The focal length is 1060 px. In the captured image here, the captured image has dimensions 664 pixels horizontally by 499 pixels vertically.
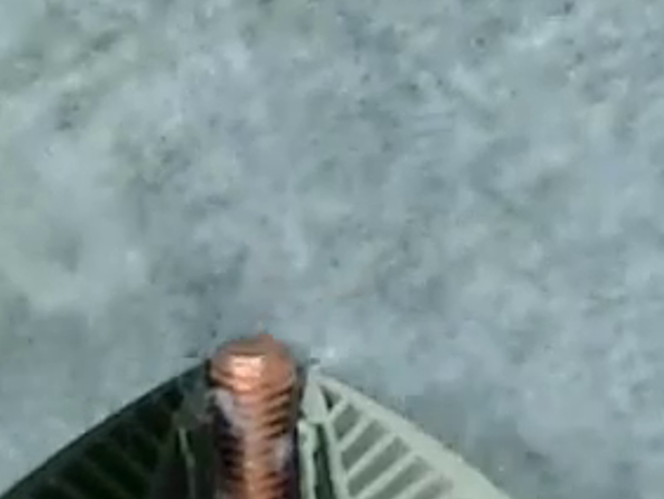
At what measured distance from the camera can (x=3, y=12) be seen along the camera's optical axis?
0.358 ft

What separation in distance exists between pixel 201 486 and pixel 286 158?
0.037 meters

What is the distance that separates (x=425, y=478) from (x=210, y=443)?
0.026 meters

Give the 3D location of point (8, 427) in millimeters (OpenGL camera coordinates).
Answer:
(-38, -21, -123)

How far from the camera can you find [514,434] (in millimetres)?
124

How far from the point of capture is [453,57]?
11.1cm

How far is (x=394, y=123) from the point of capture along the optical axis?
0.113 m

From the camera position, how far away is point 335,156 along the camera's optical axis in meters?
0.114

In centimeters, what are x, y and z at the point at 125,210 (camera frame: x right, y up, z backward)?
(-2.3, 0.4, -11.6)

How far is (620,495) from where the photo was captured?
0.127 m

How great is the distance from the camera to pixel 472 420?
12.4 centimetres

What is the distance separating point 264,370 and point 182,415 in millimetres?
10

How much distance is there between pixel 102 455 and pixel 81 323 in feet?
0.056

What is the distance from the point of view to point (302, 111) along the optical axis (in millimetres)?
112

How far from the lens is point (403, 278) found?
0.118 m

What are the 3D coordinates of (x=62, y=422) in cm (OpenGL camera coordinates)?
(-3.2, -2.0, -12.3)

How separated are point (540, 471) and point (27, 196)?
6.7cm

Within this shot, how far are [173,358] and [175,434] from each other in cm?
1.1
